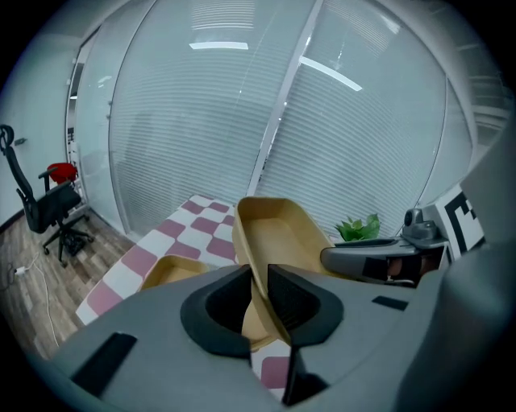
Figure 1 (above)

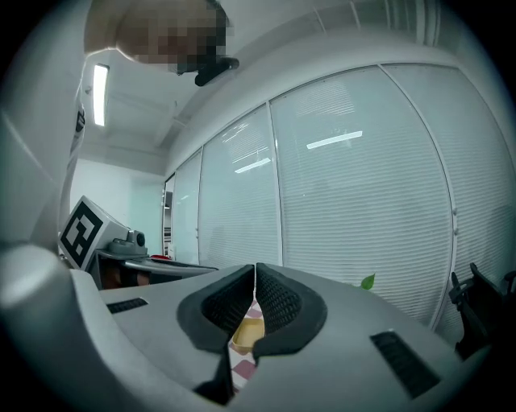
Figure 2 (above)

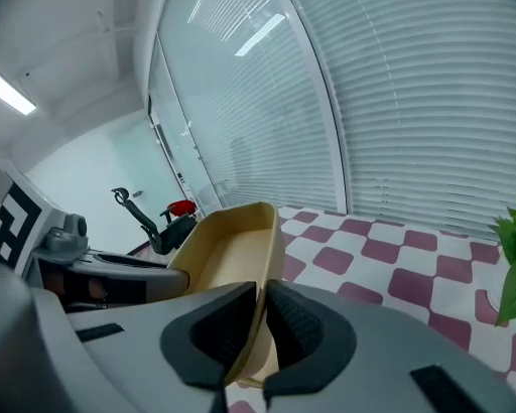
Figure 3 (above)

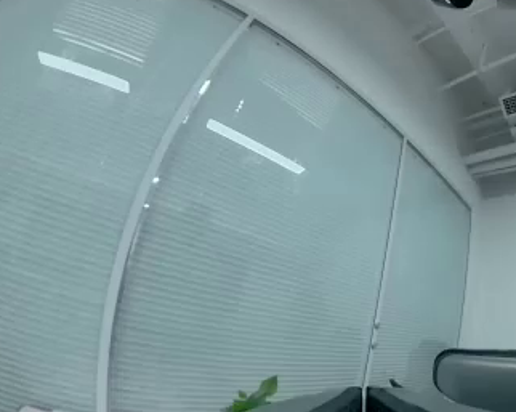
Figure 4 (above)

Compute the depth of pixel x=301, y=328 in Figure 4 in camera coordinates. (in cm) 89.5 centimeters.
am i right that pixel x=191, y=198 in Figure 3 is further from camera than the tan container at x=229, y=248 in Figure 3 Yes.
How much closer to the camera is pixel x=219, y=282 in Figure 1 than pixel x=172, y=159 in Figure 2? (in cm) 232.5 centimeters.
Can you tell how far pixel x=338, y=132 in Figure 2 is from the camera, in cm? 64.3 centimeters.
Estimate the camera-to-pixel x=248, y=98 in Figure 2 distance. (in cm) 116.0 centimeters.
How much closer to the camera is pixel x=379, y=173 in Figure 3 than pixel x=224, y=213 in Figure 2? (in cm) 80.8 centimeters.
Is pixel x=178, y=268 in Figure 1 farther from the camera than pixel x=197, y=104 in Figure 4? No.
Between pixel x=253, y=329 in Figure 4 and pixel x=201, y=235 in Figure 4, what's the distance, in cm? 38.4 centimeters.
